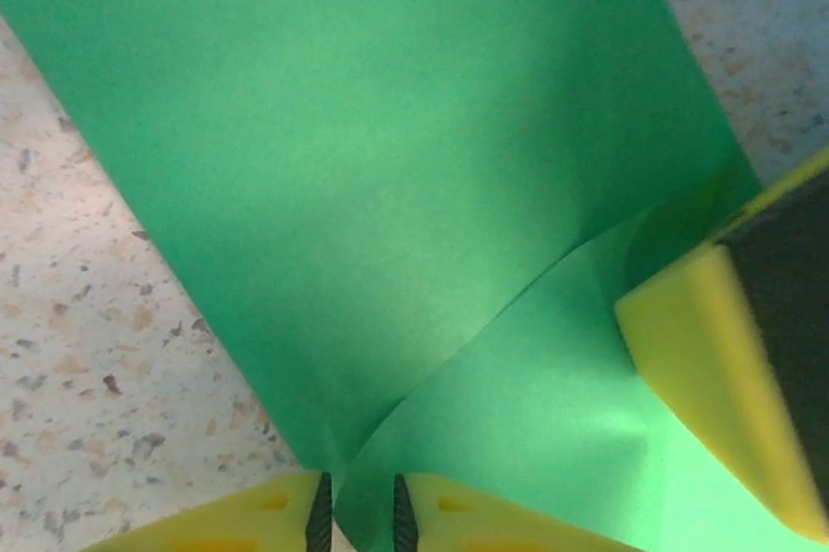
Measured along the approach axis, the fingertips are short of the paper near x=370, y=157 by 1.1 in.
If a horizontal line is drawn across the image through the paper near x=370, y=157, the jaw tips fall below it.
